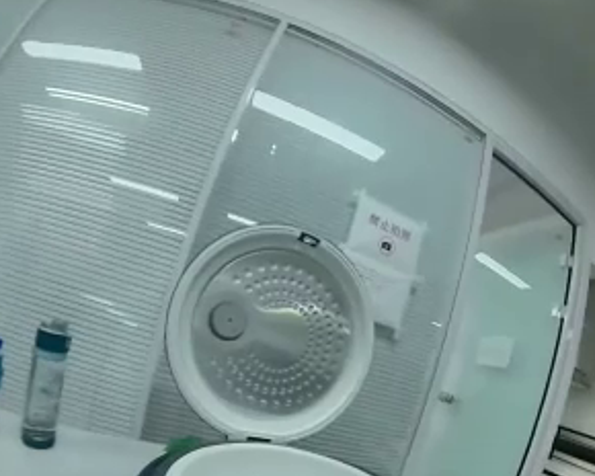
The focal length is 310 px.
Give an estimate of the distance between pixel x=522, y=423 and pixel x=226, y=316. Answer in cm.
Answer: Pixel x=522, y=423 and pixel x=226, y=316 sit about 192 cm from each other.
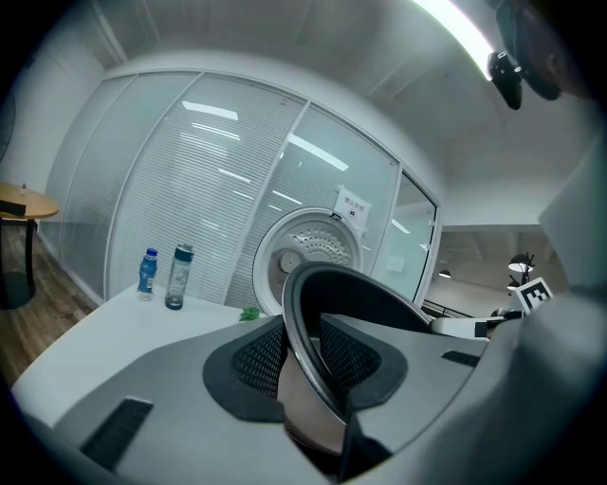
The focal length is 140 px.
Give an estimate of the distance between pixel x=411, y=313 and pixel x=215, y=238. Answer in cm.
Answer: Pixel x=411, y=313 and pixel x=215, y=238 sit about 100 cm from each other.
